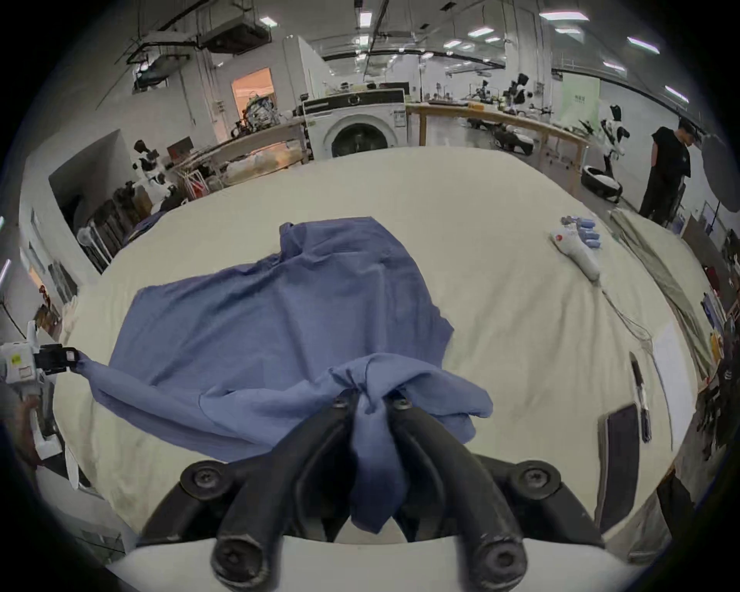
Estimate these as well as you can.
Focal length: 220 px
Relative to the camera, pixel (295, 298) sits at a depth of 11.0 in.
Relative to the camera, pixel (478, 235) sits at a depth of 13.5 in.
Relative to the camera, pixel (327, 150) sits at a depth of 45.1 in.
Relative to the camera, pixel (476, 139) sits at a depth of 144.1 in.
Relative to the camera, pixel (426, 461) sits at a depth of 2.6 in.
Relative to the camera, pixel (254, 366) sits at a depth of 9.1 in.
